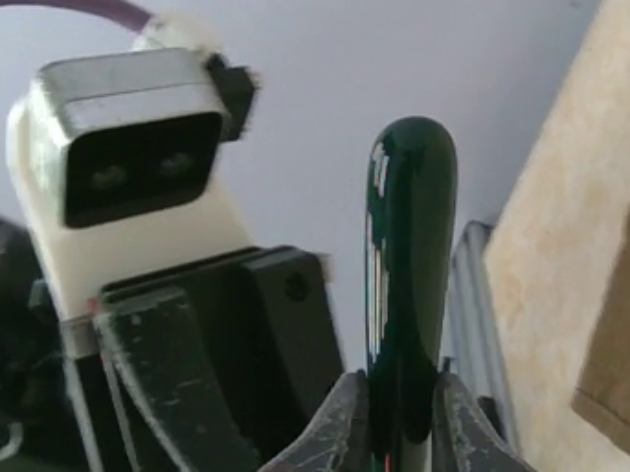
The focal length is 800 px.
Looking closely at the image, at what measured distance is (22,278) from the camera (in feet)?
0.902

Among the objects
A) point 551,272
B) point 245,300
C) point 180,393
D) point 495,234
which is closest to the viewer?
point 180,393

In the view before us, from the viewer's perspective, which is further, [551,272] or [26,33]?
[26,33]

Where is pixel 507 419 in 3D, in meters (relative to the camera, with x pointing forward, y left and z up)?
(0.516, -0.130, -0.123)

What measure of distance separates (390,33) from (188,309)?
465mm

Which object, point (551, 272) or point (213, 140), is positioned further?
point (551, 272)

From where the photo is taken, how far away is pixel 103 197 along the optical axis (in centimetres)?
21.7

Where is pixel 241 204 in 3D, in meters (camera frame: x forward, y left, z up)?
(0.723, 0.062, 0.027)

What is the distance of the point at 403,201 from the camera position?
12.8cm

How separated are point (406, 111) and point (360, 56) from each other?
60 mm

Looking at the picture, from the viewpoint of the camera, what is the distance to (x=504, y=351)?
56.0cm

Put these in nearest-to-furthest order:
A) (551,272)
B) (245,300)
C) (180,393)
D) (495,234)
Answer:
(180,393), (245,300), (551,272), (495,234)

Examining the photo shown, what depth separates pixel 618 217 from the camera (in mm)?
434

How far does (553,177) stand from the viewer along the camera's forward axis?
1.800 ft

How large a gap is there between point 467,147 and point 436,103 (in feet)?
0.161

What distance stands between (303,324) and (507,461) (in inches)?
5.16

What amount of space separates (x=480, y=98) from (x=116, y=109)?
497mm

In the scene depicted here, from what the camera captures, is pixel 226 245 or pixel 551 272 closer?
pixel 226 245

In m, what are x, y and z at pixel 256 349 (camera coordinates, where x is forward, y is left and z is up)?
(0.228, 0.016, -0.032)

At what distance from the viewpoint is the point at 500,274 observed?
61.0 centimetres

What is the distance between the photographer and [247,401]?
0.226m

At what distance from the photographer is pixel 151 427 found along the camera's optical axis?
0.216 metres

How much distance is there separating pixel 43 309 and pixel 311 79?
1.378 ft
